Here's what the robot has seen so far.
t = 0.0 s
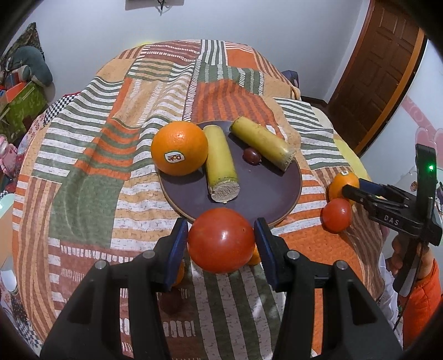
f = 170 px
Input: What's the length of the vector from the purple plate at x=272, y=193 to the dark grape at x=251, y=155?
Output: It comes to 0.06 meters.
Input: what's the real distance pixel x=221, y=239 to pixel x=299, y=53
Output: 1.84 meters
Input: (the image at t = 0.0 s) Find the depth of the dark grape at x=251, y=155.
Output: The depth is 0.24 meters.
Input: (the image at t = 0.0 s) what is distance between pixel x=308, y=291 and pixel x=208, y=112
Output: Roughly 0.31 meters in a straight line.
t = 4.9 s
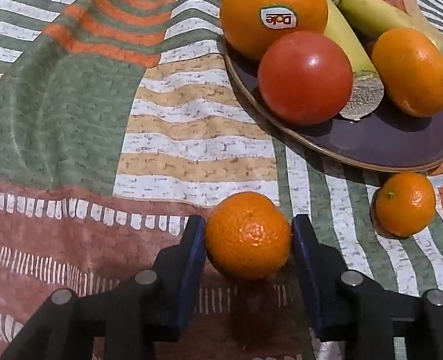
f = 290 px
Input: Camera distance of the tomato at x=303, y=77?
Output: 0.12 meters.
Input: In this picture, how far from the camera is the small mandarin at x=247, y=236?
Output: It's roughly 0.10 meters from the lens.
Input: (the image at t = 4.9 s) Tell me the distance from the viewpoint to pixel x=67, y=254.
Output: Its depth is about 0.12 meters.
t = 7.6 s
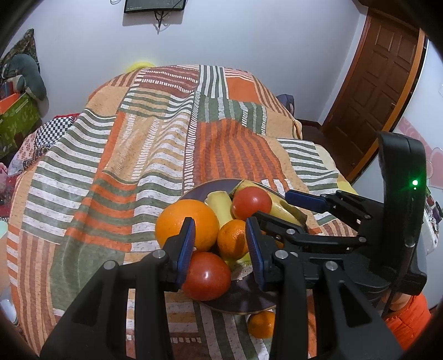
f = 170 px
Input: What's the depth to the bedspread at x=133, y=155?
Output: About 0.27 meters from the camera.
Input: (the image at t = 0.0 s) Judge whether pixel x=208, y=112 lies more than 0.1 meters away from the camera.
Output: Yep.
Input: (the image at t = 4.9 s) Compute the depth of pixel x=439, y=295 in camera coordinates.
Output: That's 0.06 meters.
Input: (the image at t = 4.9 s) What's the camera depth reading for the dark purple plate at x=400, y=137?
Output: The depth is 0.16 meters.
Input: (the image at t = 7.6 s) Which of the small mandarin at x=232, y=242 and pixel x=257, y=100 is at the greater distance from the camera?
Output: The farther one is pixel x=257, y=100.
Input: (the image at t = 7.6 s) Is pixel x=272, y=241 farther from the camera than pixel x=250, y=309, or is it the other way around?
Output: Pixel x=250, y=309, I'd say.
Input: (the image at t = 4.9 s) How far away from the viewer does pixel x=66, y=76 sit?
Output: 0.16 meters or so.
